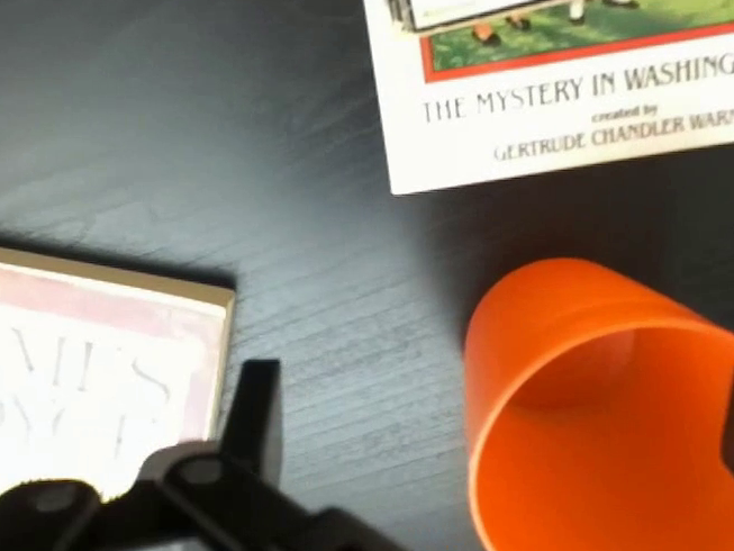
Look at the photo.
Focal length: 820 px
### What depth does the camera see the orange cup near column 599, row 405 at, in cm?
Approximately 26.5 cm

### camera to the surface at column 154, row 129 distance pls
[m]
Approximately 0.247 m

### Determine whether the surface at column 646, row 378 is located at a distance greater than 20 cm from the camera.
Yes

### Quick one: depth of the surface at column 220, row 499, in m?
Approximately 0.107 m

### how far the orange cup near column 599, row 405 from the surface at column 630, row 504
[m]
Approximately 0.047 m

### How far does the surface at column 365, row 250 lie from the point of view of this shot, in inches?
Approximately 10.2 in

